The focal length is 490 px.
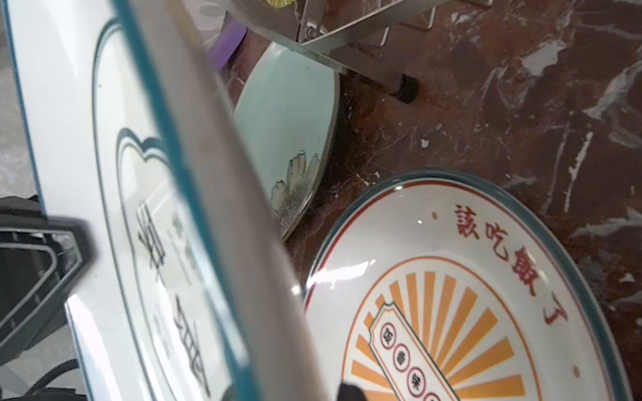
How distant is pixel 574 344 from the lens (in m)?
0.187

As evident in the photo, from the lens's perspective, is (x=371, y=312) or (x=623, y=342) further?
(x=371, y=312)

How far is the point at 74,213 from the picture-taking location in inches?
7.47

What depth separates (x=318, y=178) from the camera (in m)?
0.340

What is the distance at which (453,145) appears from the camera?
272 millimetres

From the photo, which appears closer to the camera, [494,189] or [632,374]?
[632,374]

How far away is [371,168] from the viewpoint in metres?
0.328

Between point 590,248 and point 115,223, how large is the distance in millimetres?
178

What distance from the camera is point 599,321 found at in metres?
0.172

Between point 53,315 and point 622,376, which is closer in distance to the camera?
point 622,376

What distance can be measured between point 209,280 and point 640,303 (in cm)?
17.3

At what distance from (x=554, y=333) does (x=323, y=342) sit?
148mm

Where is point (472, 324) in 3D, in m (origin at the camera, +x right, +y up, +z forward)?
(0.066, -0.050, 0.236)

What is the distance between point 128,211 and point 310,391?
0.104 m

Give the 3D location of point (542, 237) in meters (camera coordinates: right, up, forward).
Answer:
(0.082, -0.012, 0.193)

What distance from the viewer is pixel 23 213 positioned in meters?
0.210

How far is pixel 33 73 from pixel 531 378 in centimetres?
22.1

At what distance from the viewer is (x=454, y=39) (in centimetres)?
28.6

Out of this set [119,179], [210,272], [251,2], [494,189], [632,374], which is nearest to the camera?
[210,272]

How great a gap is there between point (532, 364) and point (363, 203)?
0.380 ft

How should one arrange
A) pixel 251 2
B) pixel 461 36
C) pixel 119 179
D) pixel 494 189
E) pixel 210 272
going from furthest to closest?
pixel 461 36 > pixel 251 2 > pixel 494 189 > pixel 119 179 > pixel 210 272

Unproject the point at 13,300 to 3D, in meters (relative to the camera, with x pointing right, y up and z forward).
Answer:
(-0.130, -0.038, 0.205)

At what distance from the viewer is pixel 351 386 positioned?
96 millimetres
